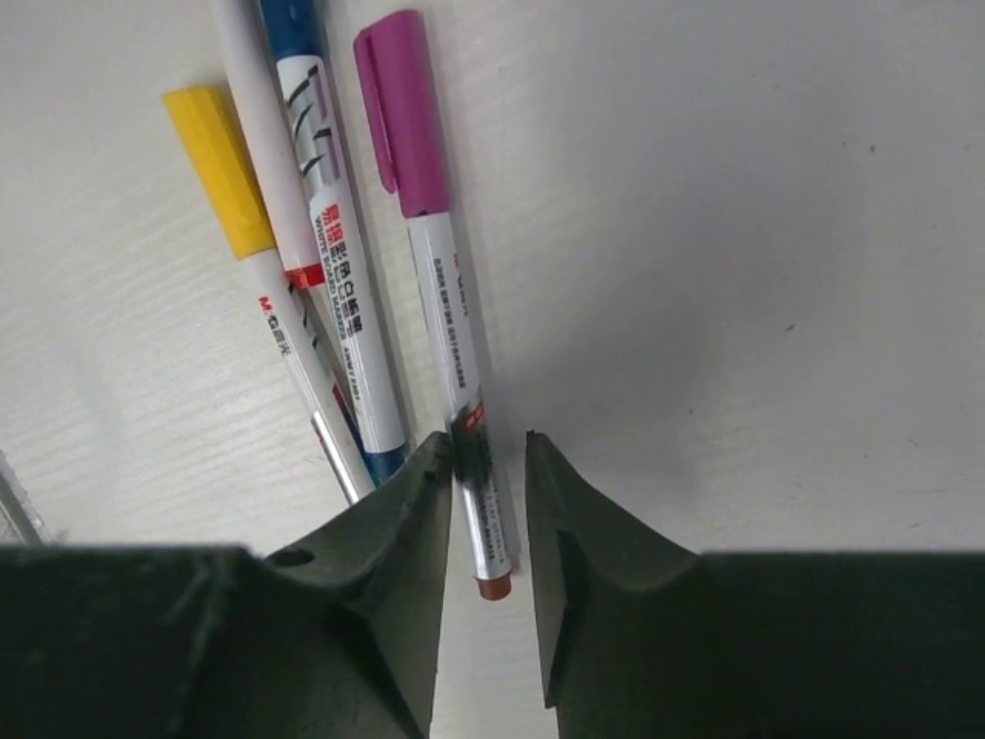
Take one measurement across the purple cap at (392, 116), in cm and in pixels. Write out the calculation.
Physical span ≈ 1.4 cm
Endpoints: (369, 120), (434, 109)
Apparent span = sqrt((434 - 369)^2 + (120 - 109)^2) = 66 px
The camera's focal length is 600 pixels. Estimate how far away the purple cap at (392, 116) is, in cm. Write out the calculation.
Distance = focal length * physical span / apparent span = 600 * 1.4 / 66 = 12.7 cm
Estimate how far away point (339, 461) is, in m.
0.153
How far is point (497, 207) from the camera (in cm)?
13.5
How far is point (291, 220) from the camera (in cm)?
13.8
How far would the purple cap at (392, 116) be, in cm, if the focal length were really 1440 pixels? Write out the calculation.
Distance = focal length * physical span / apparent span = 1440 * 1.4 / 66 = 30.5 cm
